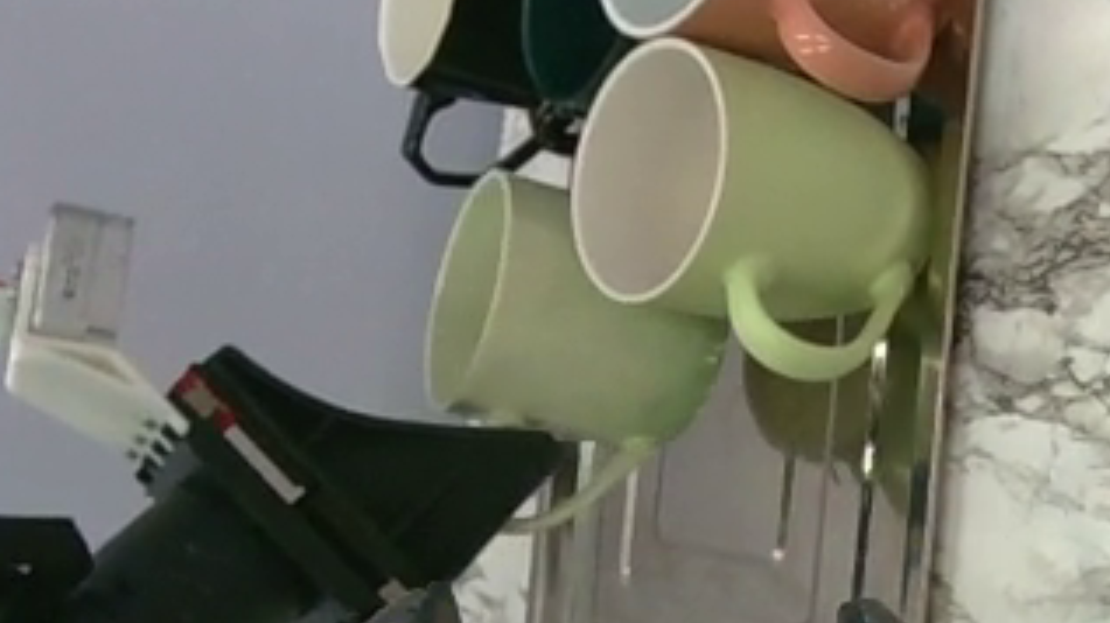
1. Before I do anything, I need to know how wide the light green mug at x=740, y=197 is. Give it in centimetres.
7.7 centimetres.
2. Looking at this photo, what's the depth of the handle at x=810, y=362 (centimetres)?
40.5 centimetres.
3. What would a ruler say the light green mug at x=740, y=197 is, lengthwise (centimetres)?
12.0 centimetres.
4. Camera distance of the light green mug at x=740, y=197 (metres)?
0.398 metres.
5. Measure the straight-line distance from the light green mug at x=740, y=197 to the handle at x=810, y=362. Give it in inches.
2.0 inches.
